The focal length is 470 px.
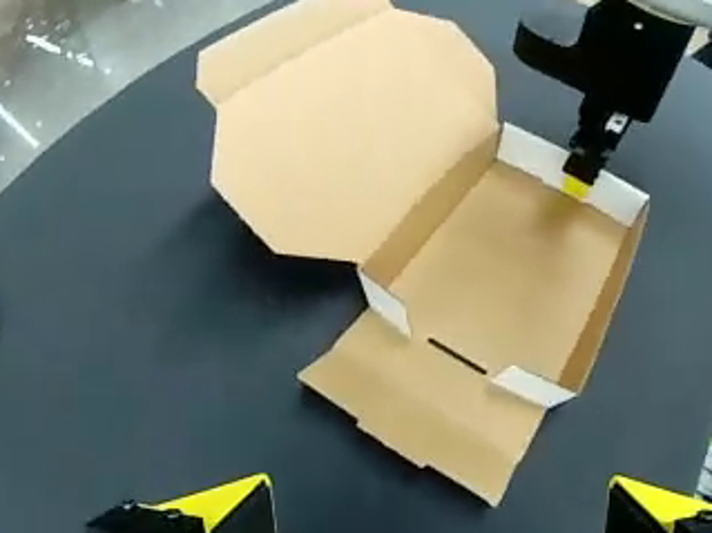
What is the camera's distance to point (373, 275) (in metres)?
0.313

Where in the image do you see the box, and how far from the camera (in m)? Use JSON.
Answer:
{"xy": [492, 255], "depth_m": 0.344}

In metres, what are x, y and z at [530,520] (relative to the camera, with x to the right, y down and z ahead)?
(0.099, 0.151, 0.236)

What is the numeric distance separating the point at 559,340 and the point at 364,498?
169 mm

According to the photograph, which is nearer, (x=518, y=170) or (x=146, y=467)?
(x=146, y=467)

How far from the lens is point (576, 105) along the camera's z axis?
457mm

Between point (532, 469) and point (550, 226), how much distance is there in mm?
196

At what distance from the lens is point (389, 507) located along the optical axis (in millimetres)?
248

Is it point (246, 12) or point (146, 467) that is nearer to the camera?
point (146, 467)

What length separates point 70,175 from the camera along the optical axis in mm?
428

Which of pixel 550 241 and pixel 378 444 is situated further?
pixel 550 241

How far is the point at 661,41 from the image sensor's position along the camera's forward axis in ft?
0.697

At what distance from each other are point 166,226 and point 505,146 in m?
0.296

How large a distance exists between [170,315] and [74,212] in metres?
0.177

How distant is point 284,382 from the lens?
29.5 cm

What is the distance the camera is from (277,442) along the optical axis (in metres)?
0.273

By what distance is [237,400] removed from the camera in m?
0.289

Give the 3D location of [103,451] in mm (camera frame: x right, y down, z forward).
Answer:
(-177, 117, 271)
